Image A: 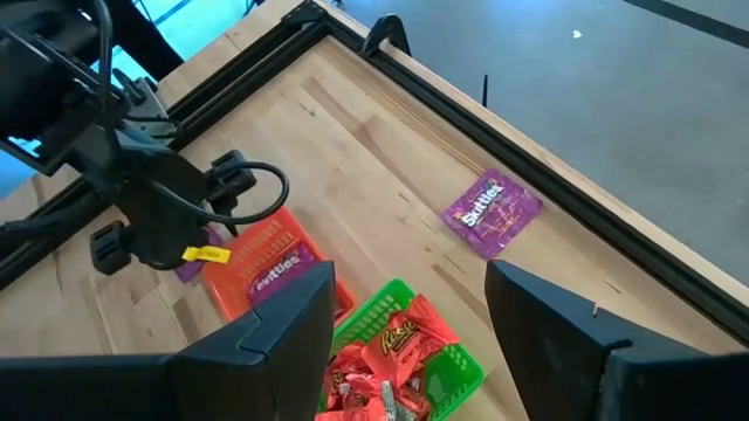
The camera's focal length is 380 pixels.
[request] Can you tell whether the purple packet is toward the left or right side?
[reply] Right
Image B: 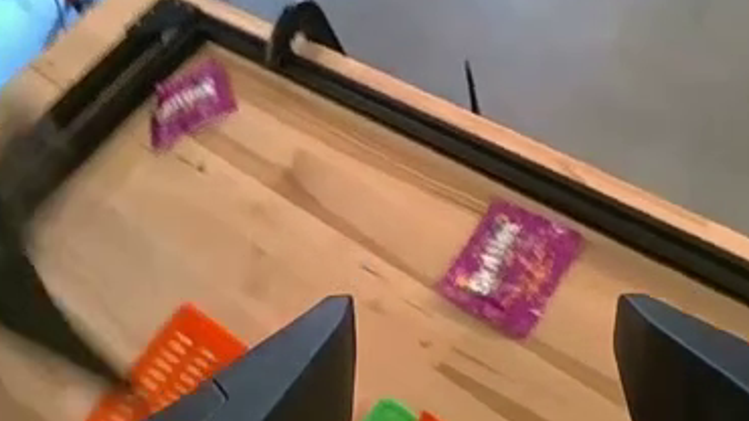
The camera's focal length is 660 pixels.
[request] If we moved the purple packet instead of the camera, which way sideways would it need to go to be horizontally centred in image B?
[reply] Left
